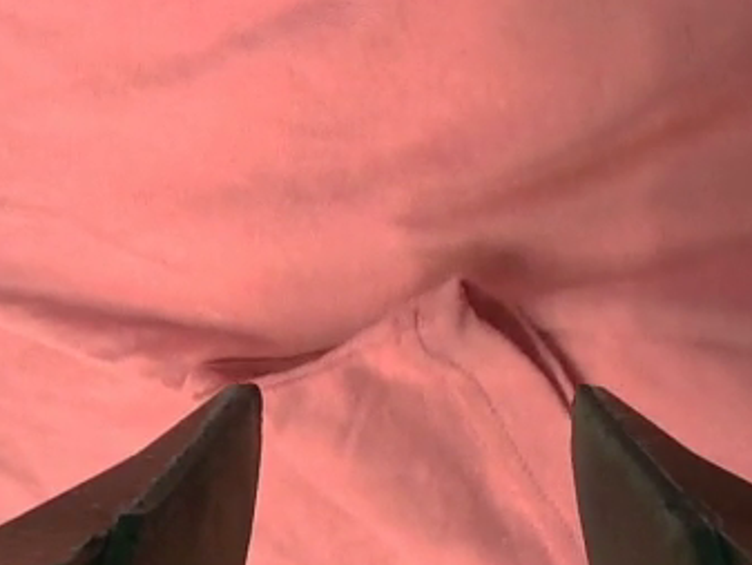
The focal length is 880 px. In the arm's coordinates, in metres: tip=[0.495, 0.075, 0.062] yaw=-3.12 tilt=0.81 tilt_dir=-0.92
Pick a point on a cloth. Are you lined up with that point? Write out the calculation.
Cloth: pixel (418, 148)
Going straight down, the gripper lands at: (526, 333)
Error right in the picture ≈ -0.028 m
Error up in the picture ≈ 0.038 m
Picture right, in the arm's axes = (cos(yaw), sin(yaw)) = (cos(-3.12), sin(-3.12)) = (-1.000, -0.022)
Picture up, in the arm's axes = (-sin(yaw), cos(yaw)) = (0.022, -1.000)
Move = error right × picture right + error up × picture up = -0.028 × (-1.000, -0.022) + 0.038 × (0.022, -1.000) = (0.029, -0.037) m
Target = tip + move = (0.495, 0.075) + (0.029, -0.037) = (0.524, 0.038) m
Length of the move = √(0.029² + (-0.037)²) = 0.047 m
Lined up (within 0.02 m)? 0.047 ≥ 0.02, so no
